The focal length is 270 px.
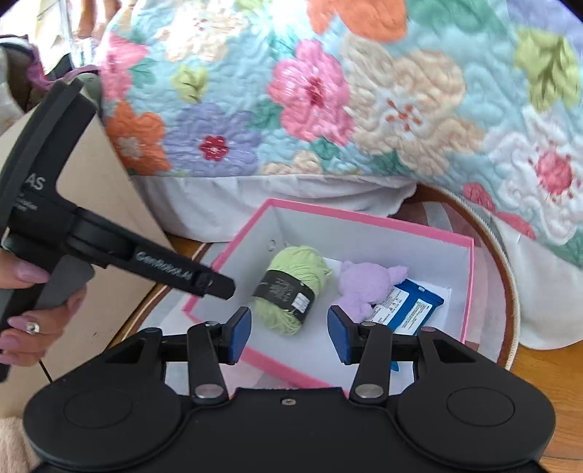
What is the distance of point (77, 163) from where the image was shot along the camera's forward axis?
28.7 cm

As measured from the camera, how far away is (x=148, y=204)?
0.51 metres

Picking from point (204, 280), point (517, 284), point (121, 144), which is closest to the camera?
point (204, 280)

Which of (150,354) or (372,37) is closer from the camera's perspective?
(150,354)

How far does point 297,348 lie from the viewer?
0.34 m

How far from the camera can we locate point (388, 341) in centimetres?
8.2

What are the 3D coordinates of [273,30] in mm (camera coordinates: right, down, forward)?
(-21, -311, 287)

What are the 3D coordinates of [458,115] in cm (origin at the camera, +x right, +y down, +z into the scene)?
(15.0, -12.1, 18.2)

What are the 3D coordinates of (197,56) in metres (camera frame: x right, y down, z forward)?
(-0.135, -0.289, 0.307)

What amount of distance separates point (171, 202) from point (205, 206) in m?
0.08

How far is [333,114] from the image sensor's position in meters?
0.31

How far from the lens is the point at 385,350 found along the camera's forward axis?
3.00 inches

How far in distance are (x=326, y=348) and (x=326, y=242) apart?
153 millimetres

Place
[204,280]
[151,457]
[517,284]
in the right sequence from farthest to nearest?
[517,284] > [204,280] > [151,457]

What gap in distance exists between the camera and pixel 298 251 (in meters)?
0.35

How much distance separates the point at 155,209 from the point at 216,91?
0.29 m

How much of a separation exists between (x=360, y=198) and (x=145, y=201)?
42.6 cm

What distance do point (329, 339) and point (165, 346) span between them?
0.906ft

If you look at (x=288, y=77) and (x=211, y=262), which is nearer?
(x=288, y=77)

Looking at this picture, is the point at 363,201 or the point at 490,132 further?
the point at 363,201

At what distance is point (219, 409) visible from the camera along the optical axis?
5.2cm

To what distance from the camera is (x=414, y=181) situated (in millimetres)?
334

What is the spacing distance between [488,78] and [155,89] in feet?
1.37
